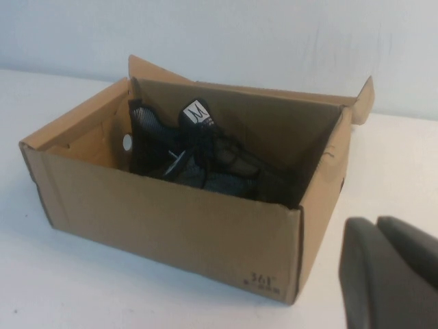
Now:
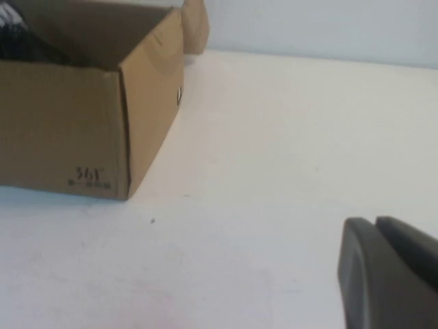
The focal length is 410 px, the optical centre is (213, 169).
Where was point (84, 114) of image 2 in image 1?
[265, 237]
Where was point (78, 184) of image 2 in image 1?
[251, 285]
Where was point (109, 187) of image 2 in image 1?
[278, 292]
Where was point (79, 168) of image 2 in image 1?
[254, 273]
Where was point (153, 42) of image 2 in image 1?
[327, 160]
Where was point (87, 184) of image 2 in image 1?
[260, 286]
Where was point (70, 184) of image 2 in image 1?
[245, 283]
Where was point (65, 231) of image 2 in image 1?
out of view
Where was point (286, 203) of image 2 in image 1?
out of view
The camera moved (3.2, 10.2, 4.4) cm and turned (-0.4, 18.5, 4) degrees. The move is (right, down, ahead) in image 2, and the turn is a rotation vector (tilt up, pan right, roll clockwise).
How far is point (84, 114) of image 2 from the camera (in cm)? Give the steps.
In image 1: (265, 237)
Lens distortion: small
Without the rotation = (265, 237) rotated by (0.4, -18.5, -4) degrees = (136, 236)
Disparity in y = 236 - 114 = 122 px
Pixels from centre = 236 - 169 = 67 px
Depth = (focal length * move down - pixels from centre * move ahead) / disparity = (410 * 10.2 - 67 * 4.4) / 122 = (4182 - 294.8) / 122 = 3887.2 / 122 = 31.9 cm
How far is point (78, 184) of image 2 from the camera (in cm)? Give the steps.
In image 1: (251, 285)
Lens distortion: small
Without the rotation = (251, 285) rotated by (0.4, -18.5, -4) degrees = (125, 286)
Disparity in y = 286 - 184 = 102 px
Pixels from centre = 286 - 169 = 117 px
Depth = (focal length * move down - pixels from centre * move ahead) / disparity = (410 * 10.2 - 117 * 4.4) / 102 = (4182 - 514.8) / 102 = 3667.2 / 102 = 36.0 cm
